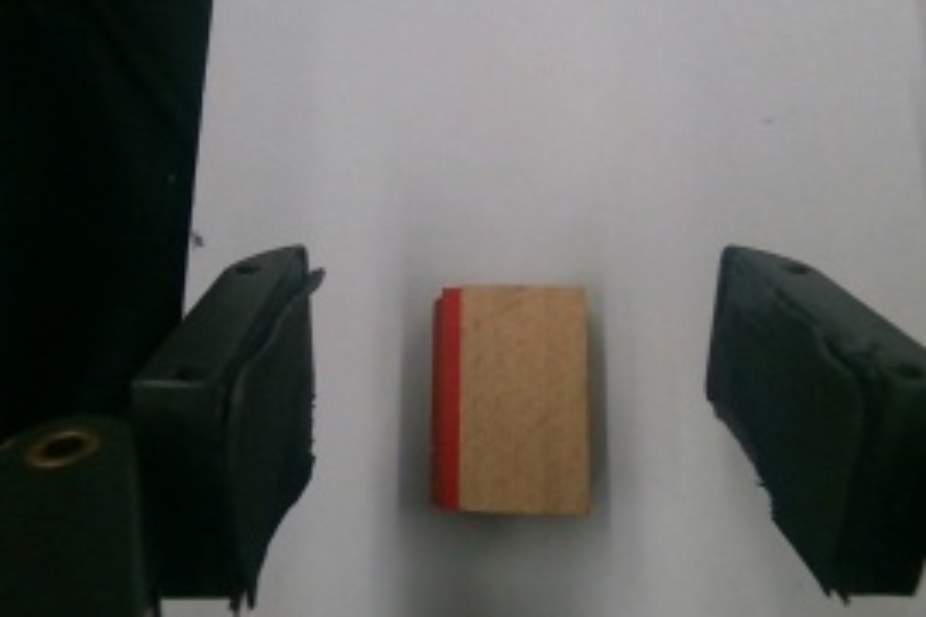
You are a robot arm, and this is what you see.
The span of the small wooden block at (512, 399) from edge to edge is 2.5 centimeters.
From the viewpoint of this photo, the small wooden block at (512, 399) is 11.8 centimeters away.
